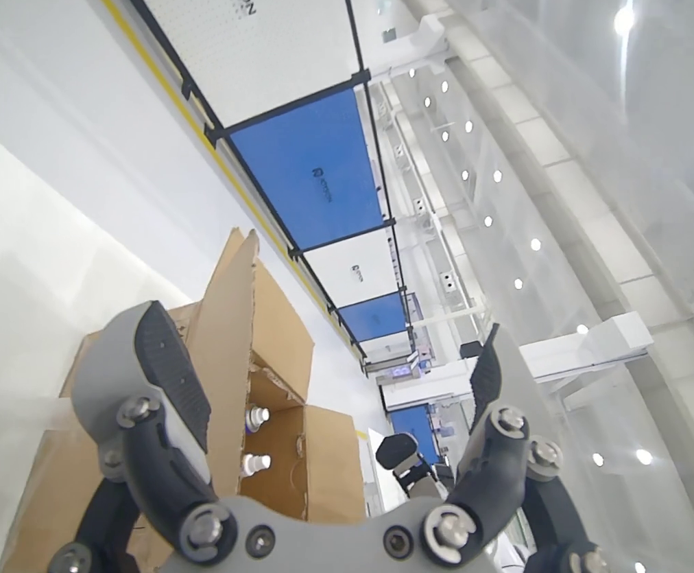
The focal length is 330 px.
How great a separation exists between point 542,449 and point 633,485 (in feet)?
25.439

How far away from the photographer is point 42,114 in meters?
1.052

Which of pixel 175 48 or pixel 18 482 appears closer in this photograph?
pixel 18 482

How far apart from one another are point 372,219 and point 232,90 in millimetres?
1671

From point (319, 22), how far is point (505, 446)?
2418 mm

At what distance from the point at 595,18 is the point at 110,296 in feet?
22.943

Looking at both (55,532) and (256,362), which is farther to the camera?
(256,362)

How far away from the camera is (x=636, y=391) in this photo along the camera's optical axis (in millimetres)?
5087

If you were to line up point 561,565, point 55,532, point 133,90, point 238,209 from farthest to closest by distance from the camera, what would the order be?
point 238,209 → point 133,90 → point 55,532 → point 561,565

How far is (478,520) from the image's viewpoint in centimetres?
6.1

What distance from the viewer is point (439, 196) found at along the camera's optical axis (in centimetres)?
846.7

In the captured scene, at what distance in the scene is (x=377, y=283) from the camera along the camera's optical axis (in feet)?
14.201

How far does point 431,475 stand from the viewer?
41.4 centimetres

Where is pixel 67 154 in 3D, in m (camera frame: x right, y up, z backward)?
(-1.007, 0.482, -1.115)

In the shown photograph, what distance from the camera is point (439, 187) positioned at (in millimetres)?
8512

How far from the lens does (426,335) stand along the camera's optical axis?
7125mm

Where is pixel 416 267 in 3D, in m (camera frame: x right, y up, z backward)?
(1.623, 0.437, -7.798)

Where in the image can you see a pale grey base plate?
(322,567)
